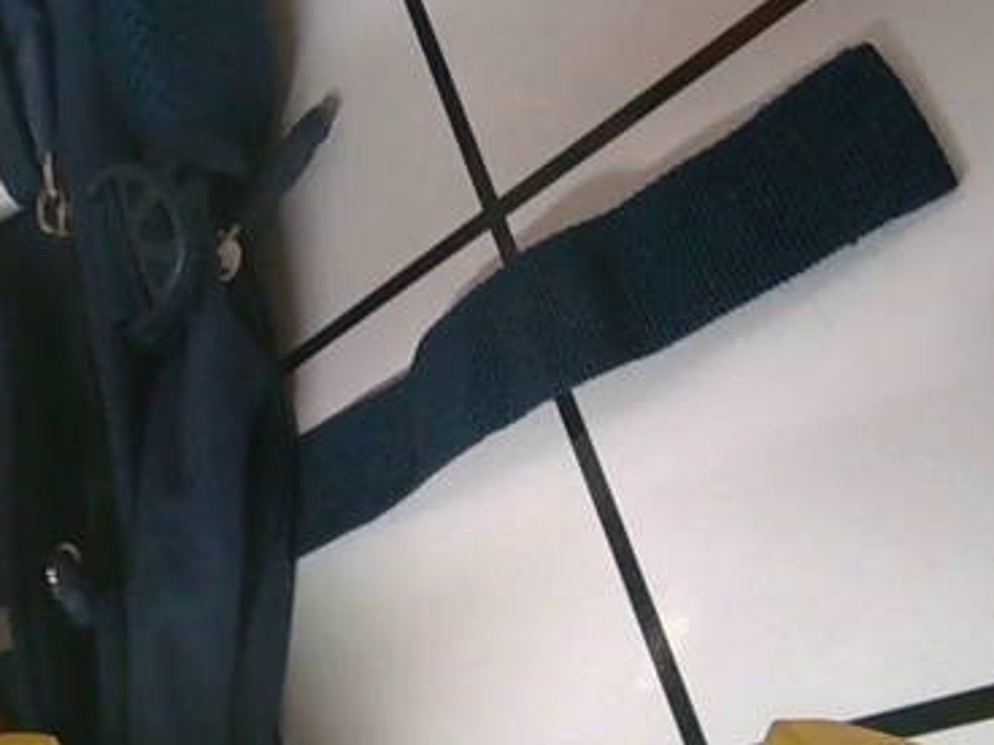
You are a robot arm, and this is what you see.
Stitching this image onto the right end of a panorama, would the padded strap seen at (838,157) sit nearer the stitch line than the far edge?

No

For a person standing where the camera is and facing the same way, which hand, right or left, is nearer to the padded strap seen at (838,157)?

Right

